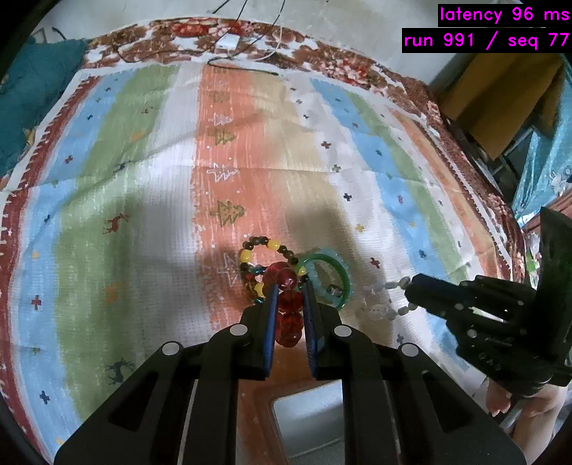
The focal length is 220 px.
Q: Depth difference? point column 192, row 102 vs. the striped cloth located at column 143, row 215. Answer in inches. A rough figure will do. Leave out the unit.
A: 4
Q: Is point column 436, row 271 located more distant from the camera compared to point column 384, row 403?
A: Yes.
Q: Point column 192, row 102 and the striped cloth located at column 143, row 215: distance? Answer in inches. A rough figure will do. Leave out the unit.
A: 10
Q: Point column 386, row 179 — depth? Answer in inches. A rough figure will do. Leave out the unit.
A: 16
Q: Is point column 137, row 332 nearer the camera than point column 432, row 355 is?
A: Yes.
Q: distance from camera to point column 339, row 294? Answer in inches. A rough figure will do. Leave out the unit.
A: 10
